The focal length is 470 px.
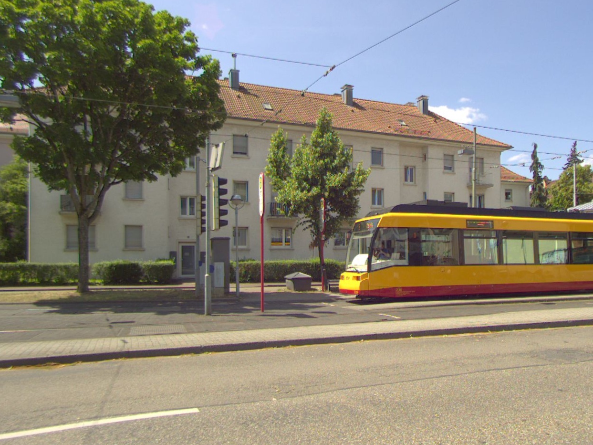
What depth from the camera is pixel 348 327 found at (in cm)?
822

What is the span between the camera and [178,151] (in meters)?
20.7

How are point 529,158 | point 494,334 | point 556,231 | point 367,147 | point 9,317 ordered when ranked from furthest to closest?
point 529,158 > point 367,147 > point 556,231 > point 9,317 > point 494,334

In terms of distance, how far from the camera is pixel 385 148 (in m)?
35.0

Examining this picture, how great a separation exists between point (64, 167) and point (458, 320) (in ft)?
47.0

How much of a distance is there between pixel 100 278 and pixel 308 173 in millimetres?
12250

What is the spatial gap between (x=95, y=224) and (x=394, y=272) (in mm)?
19608

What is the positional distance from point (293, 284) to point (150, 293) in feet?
18.9

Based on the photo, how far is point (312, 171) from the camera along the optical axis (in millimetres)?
20085

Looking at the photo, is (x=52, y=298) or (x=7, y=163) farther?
(x=7, y=163)

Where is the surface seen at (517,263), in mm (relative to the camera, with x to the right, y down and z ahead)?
(8307, 1478, 17034)

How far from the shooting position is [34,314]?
12.0 metres

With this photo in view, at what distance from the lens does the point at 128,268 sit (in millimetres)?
24554

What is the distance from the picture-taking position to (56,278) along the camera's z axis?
23.8m

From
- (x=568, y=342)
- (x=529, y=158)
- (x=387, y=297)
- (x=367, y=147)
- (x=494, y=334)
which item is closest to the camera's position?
(x=568, y=342)

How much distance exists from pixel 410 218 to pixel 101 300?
1038 centimetres

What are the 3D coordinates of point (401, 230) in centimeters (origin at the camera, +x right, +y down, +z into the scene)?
(356, 25, 1560)

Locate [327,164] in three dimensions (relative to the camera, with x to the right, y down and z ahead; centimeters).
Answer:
(132, -235, 2002)

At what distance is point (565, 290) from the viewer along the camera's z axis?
58.1ft

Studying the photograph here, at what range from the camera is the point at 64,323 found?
10.5 meters

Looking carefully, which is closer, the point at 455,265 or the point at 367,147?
the point at 455,265

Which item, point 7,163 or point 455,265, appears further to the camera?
point 7,163

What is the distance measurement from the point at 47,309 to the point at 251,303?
5553 millimetres
